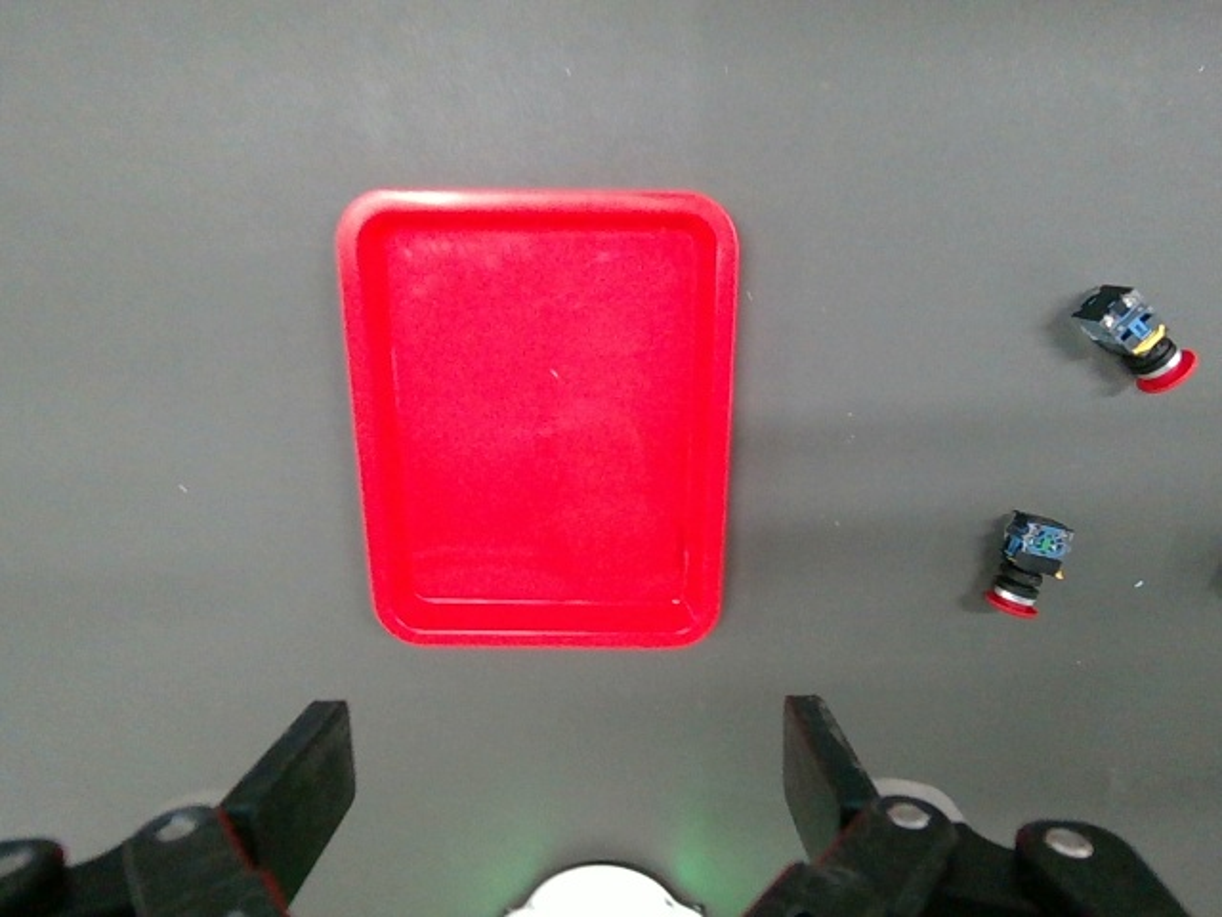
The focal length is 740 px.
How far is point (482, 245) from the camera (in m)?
0.51
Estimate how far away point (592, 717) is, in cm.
62.6
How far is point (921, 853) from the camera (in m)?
0.10
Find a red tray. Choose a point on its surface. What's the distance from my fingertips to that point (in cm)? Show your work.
Where the fingertips would meet: at (570, 746), depth ≈ 16.4 cm
Red tray: at (541, 335), depth ≈ 53.0 cm
Ahead = object depth − fingertip depth = 53.0 − 16.4 = 36.6 cm
Right of the fingertips ≈ -4.4 cm
Down from the fingertips ≈ -15.6 cm
Distance = √(ahead² + right² + down²) = √(36.6² + (-4.4)² + (-15.6)²) = 40.0 cm
